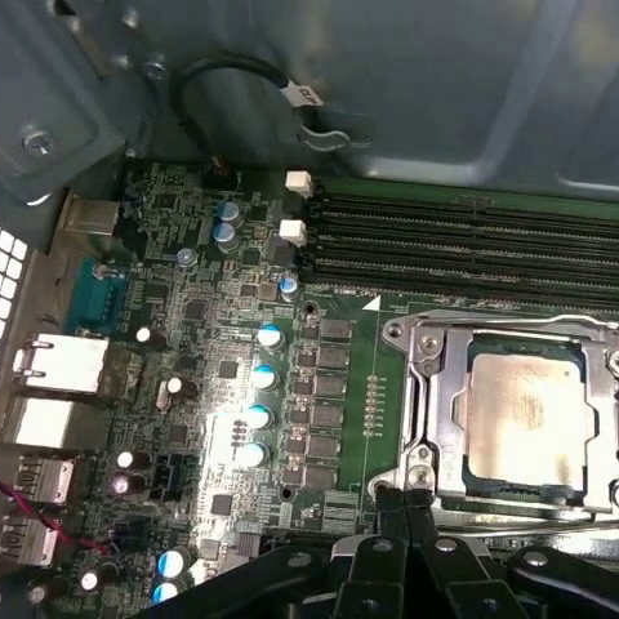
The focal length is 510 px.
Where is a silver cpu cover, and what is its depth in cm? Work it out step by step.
Position in the image: (433, 387)
Edges: (518, 319), (518, 534)
Size in pixels = 534 - 319 = 215 px
Physical size: about 7.5 cm
Depth = focal length * physical size / size in pixels = 510 * 7.5 / 215 = 17.8 cm
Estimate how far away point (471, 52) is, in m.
0.15
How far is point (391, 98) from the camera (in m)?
0.17
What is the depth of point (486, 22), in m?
0.14
